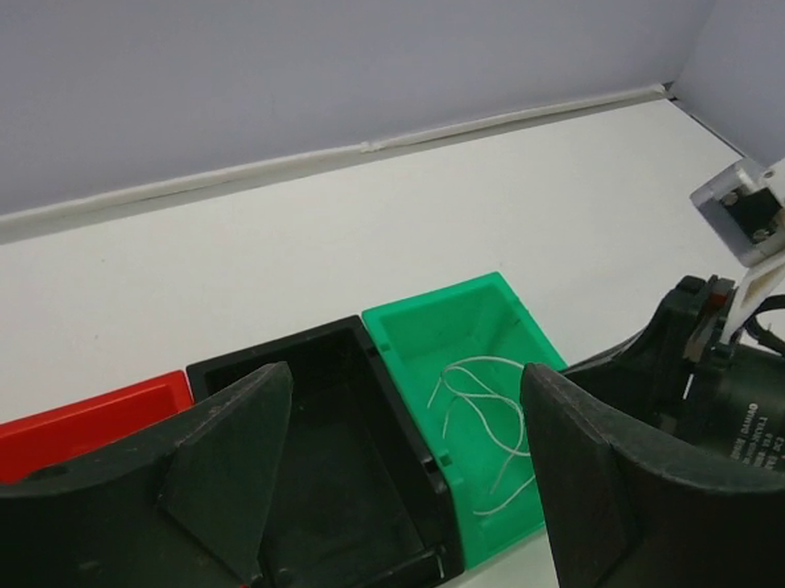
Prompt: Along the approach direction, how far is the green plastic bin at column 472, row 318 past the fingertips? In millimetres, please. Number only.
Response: 190

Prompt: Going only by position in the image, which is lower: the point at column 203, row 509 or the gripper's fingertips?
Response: the point at column 203, row 509

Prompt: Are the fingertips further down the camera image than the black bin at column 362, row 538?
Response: no

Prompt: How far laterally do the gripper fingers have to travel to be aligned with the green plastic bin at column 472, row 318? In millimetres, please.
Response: right: 46

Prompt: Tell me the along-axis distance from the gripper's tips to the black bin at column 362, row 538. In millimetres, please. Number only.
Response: 21

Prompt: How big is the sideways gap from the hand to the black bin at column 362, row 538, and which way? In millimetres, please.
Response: left: 37

